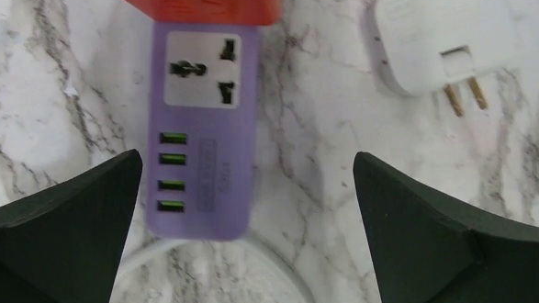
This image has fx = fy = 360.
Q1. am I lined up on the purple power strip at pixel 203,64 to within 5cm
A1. yes

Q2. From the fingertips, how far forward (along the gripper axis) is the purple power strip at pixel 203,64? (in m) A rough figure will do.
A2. 0.04m

